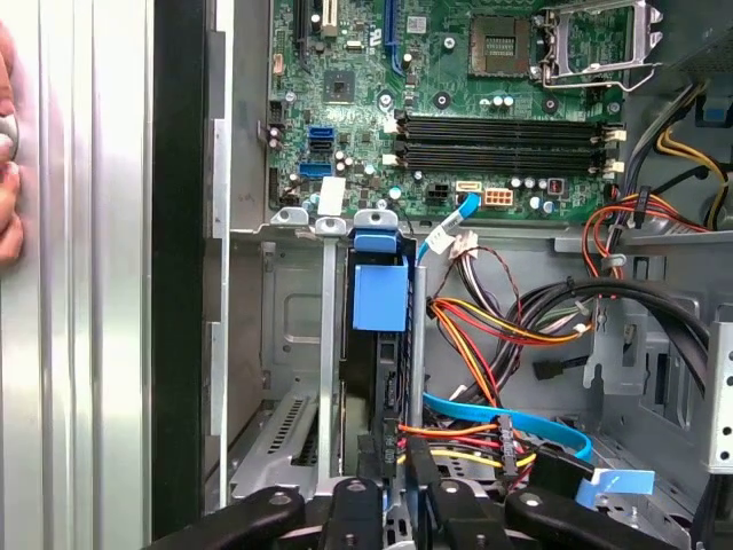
> Compared with point (147, 60), is point (251, 497) closer to the camera?
Yes
> Range to point (76, 532)?
Roughly 35.6 centimetres
> Which has the larger depth value, point (613, 130) or point (197, 442)?
Point (613, 130)
> need distance point (197, 442) to point (147, 60)
Roughly 29.3 centimetres
> I'd like the distance from the camera to point (158, 425).
Roughly 17.0 centimetres
> Can you tell how far point (111, 83) is from the camera?
Roughly 33.4 centimetres
> Straight-line distance, point (76, 532) to point (158, 425)?
Roughly 28.1 centimetres
